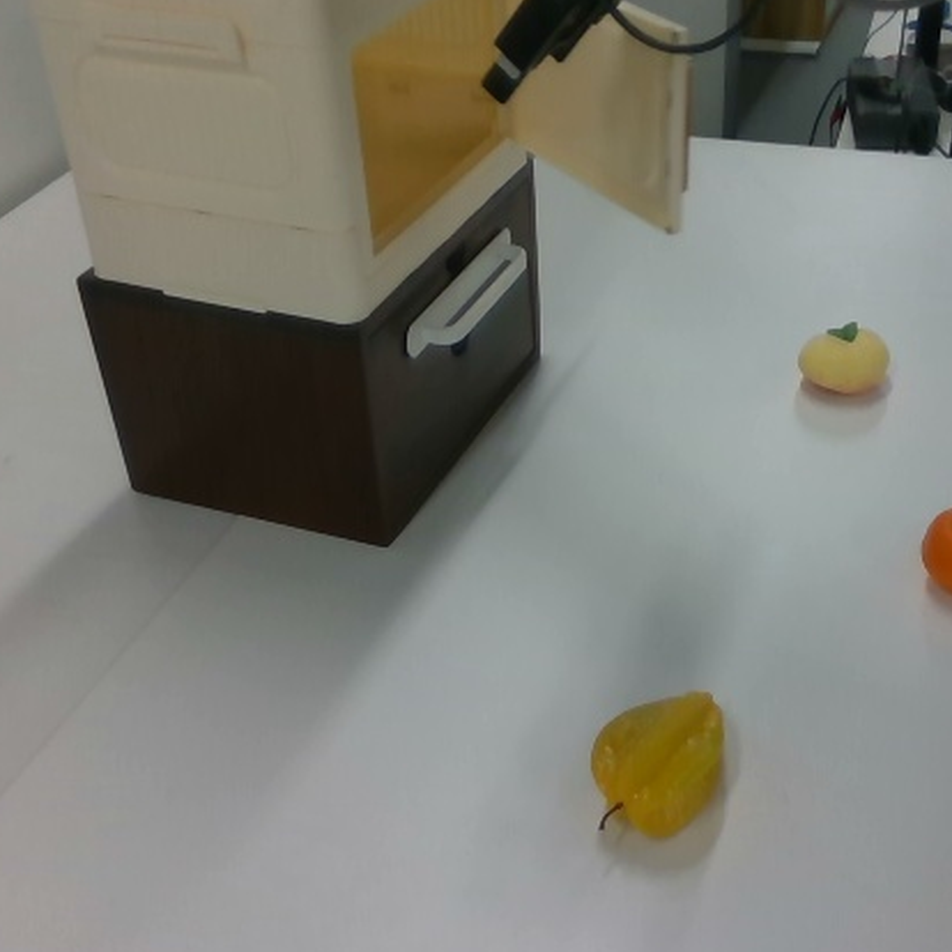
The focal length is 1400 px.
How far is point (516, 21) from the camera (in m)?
0.883
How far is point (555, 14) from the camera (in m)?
0.869
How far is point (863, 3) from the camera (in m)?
0.787
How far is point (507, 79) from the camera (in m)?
0.930
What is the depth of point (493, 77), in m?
0.934
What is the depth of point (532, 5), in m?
0.872
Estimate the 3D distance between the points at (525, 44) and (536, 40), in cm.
2.2
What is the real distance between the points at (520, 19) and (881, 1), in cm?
23.0
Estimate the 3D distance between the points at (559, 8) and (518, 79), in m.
0.078
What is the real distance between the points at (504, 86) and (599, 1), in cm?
8.3
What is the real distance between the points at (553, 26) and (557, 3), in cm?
1.5
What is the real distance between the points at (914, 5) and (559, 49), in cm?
29.9
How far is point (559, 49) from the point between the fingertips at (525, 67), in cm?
4.0
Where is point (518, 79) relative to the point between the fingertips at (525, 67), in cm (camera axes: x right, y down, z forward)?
-0.4, 2.2, -4.7
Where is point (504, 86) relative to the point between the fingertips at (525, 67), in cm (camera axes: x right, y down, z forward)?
-1.3, 2.7, -4.7
